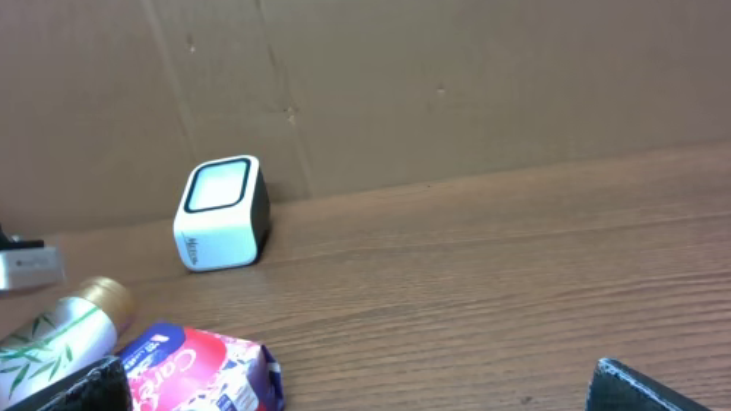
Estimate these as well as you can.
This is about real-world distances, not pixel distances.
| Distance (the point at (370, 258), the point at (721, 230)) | 31.6 cm |
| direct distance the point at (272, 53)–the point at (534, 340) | 43.9 cm |
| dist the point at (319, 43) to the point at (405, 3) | 11.1 cm |
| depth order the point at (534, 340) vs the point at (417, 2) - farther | the point at (417, 2) |
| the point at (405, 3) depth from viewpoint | 54.2 cm |
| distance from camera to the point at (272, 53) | 58.1 cm |
